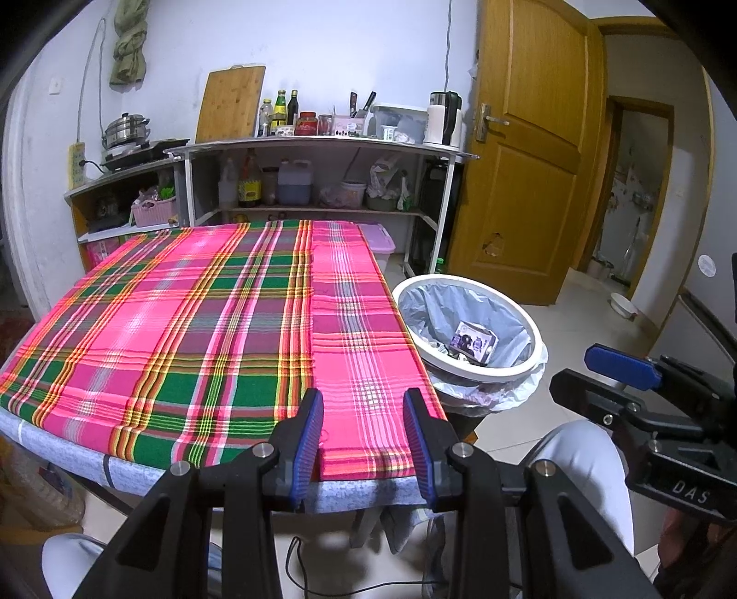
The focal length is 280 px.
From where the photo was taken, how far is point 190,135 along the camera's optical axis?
102.9 centimetres

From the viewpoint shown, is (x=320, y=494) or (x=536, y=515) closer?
(x=536, y=515)

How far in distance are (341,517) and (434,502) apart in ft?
2.10

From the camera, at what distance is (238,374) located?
0.23 meters

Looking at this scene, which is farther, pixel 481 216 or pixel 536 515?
pixel 481 216

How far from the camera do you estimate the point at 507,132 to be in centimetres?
92.9

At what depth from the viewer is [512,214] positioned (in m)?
1.17

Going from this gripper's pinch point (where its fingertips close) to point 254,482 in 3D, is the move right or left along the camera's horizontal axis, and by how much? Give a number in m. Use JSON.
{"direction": "left", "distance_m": 0.028}

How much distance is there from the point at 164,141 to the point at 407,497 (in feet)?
4.42

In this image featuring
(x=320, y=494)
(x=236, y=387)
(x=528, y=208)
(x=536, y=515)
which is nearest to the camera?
(x=536, y=515)

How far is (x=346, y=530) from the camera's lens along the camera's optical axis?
520mm

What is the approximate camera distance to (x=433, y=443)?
0.08 metres

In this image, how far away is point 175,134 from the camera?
1.00 metres

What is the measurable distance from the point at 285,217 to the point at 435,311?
105.7 cm

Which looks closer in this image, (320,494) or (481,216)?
(320,494)

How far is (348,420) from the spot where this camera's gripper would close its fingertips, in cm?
8.8

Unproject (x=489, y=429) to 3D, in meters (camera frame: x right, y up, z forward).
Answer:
(0.394, -0.342, 0.794)

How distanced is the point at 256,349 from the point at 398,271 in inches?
55.74

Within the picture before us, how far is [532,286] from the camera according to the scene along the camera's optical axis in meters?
1.42

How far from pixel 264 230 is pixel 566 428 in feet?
2.05

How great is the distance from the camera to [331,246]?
0.50 m

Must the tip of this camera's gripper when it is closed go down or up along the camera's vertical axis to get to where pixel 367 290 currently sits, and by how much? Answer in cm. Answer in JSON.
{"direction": "up", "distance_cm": 7.6}

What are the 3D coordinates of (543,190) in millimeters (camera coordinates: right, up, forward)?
(886, 654, 1098)

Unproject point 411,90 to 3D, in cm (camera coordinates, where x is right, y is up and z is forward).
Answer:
(23.2, 117.8, 107.1)

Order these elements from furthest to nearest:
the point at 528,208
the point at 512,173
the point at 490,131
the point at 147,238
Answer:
the point at 528,208 > the point at 512,173 > the point at 490,131 > the point at 147,238

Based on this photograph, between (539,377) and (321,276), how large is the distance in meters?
0.36

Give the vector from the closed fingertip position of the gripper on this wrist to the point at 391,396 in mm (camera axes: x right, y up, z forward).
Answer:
(22, -28, 103)
